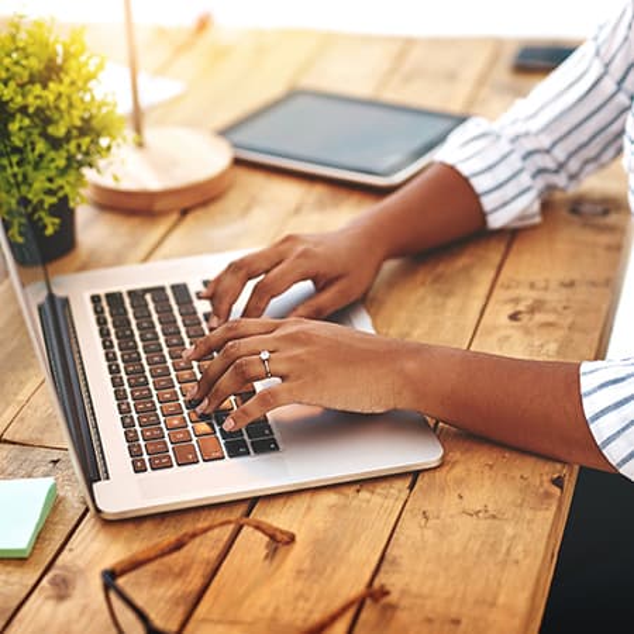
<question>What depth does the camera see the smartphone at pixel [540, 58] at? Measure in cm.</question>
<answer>196.0 centimeters.</answer>
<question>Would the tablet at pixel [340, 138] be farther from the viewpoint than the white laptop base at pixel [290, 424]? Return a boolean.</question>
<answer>True</answer>
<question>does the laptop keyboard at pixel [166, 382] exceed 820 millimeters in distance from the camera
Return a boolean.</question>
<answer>True</answer>
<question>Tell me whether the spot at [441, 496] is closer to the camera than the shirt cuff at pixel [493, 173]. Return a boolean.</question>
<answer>True</answer>
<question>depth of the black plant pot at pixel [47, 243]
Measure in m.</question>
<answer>1.584 meters.</answer>
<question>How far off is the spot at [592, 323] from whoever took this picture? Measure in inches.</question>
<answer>58.3 inches.</answer>
